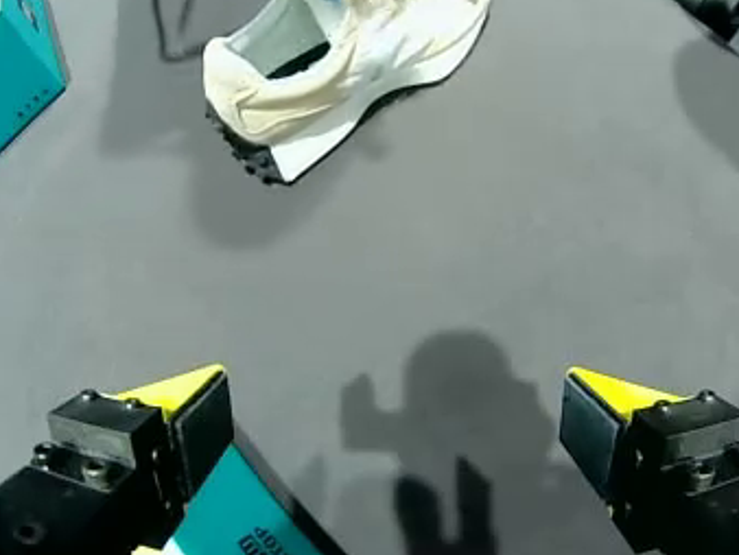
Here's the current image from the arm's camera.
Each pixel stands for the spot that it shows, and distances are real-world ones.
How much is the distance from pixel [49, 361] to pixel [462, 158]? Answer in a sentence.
The actual distance between pixel [49, 361] and pixel [462, 158] is close to 0.399 meters.
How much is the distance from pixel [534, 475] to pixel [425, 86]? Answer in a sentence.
The actual distance between pixel [534, 475] and pixel [425, 86] is close to 0.319 meters.
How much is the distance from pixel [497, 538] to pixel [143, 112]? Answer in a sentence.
The actual distance between pixel [497, 538] and pixel [143, 112] is close to 0.469 meters.
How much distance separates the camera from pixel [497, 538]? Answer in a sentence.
The distance from the camera to pixel [497, 538] is 0.271 meters.
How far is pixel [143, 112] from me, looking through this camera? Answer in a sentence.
Pixel [143, 112] has a depth from the camera of 0.394 meters.
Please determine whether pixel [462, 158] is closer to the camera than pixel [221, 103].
No.
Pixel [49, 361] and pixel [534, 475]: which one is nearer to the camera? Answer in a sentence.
Between pixel [49, 361] and pixel [534, 475], the one more in the foreground is pixel [534, 475].
